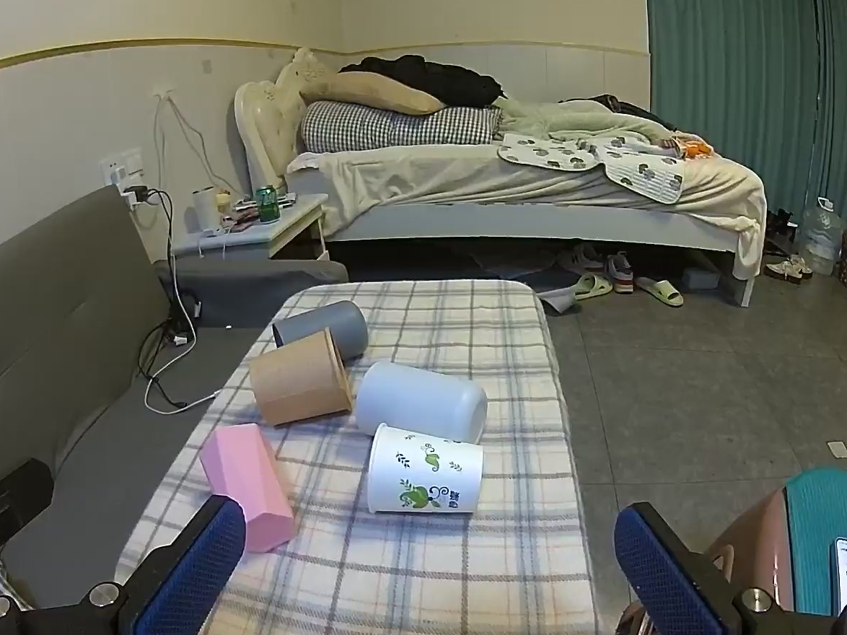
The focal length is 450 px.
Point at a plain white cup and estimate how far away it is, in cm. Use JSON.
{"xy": [405, 397], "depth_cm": 37.8}
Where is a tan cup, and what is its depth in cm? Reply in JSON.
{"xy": [297, 381], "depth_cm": 41.1}
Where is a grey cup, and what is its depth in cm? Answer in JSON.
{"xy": [342, 320], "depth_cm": 50.9}
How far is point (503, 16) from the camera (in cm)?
226.2
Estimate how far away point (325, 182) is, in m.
1.610
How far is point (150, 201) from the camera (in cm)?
109.1
